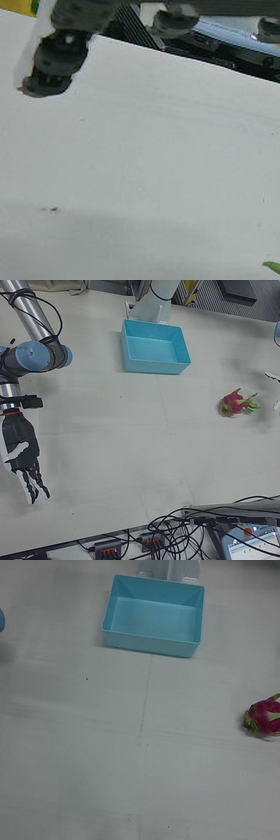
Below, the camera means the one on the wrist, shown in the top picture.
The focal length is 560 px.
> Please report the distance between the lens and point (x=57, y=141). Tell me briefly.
I'd estimate 42.8 cm.
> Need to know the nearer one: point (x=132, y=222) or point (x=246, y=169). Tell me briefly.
Point (x=132, y=222).
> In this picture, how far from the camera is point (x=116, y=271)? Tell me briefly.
Roughly 32.9 cm.
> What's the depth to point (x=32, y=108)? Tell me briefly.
The camera is 45.7 cm from point (x=32, y=108).
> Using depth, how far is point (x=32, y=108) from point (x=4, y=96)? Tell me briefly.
Best guess: 2.3 cm.
